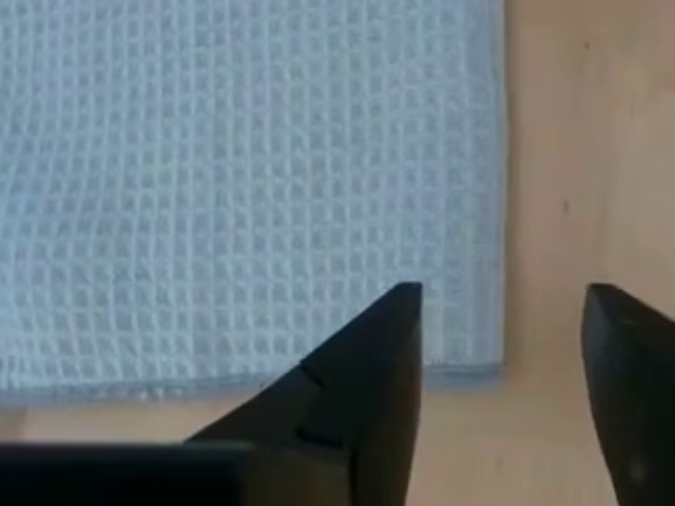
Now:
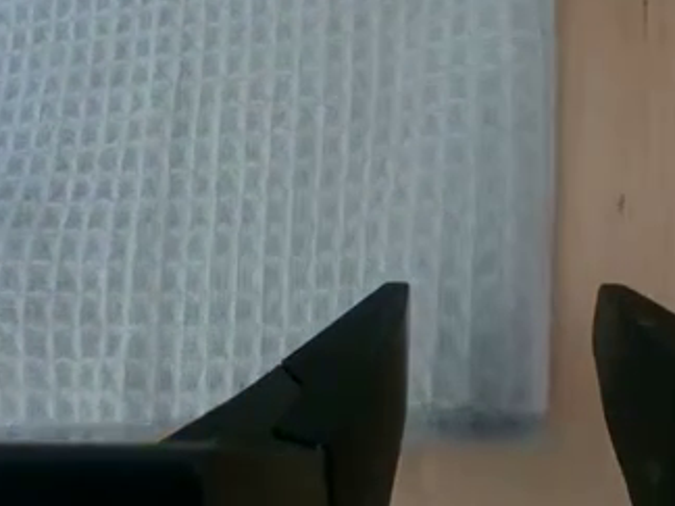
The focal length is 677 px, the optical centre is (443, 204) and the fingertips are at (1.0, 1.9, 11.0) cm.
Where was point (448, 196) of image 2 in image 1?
[425, 208]
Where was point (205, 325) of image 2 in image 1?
[250, 304]
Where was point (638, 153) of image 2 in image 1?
[578, 168]
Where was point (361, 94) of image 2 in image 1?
[358, 124]
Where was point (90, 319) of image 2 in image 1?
[163, 302]
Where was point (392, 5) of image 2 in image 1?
[377, 51]
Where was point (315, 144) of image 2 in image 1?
[325, 163]
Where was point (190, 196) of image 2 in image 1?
[232, 205]
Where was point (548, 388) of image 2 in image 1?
[504, 343]
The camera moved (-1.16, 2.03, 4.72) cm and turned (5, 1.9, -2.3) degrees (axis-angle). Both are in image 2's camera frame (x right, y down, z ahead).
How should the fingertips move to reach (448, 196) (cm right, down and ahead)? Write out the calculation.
Match in image 1: (425, 208)
Lens distortion: small
Without the rotation = (425, 208) rotated by (-5, -1.9, 2.3) degrees = (401, 266)
Parallax in y = 266 - 196 = 70 px
Pixels from centre = 266 - 204 = 62 px
Depth = (focal length · move down - pixels from centre · move ahead) / parallax = (677 · 2.03 - 62 · 4.72) / 70 = (1374.31 - 292.64) / 70 = 1081.67 / 70 = 15.5 cm
Right of the camera = (x - centre x) · depth / focal length = (448 - 443) · 15.5 / 677 = 0.1 cm
Down from the camera = (y - centre y) · depth / focal length = (196 - 204) · 15.5 / 677 = -0.2 cm
From the fingertips = (right, down, depth) - fingertips = (0.1, -0.2, 15.5) - (1.0, 1.9, 11.0) = (-0.9, -2.1, 4.5) cm
Would the fingertips close on that exact spot? no
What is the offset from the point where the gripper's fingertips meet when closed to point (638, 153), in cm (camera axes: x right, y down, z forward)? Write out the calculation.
Match in image 1: (578, 168)
Lens distortion: small
Without the rotation = (578, 168) rotated by (-5, -1.9, 2.3) degrees = (555, 232)
Parallax in x = 555 - 638 = -83 px
Pixels from centre = 555 - 443 = 112 px
Depth = (focal length · move right - pixels from centre · move ahead) / parallax = (677 · (-1.16) - 112 · 4.72) / (-83) = (-785.32 - 528.64) / (-83) = -1313.96 / (-83) = 15.8 cm
Right of the camera = (x - centre x) · depth / focal length = (638 - 443) · 15.8 / 677 = 4.6 cm
Down from the camera = (y - centre y) · depth / focal length = (153 - 204) · 15.8 / 677 = -1.2 cm
From the fingertips = (right, down, depth) - fingertips = (4.6, -1.2, 15.8) - (1.0, 1.9, 11.0) = (3.6, -3.1, 4.8) cm
Would the fingertips close on that exact spot? no
